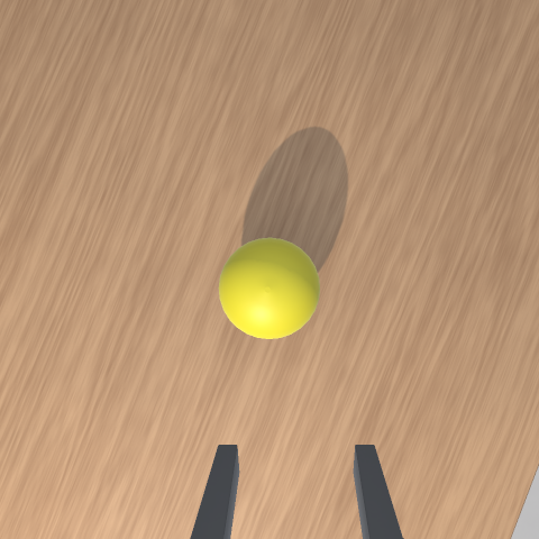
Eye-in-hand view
Can you tell which is nearer the fingertips, the spot at (472, 346) or the ball at (268, 288)?
=> ball at (268, 288)
Should the hand be moved left or right to match up with the spot at (357, 356)?
=> right
In order to align with the spot at (272, 390), should the arm translate left or right?
=> left
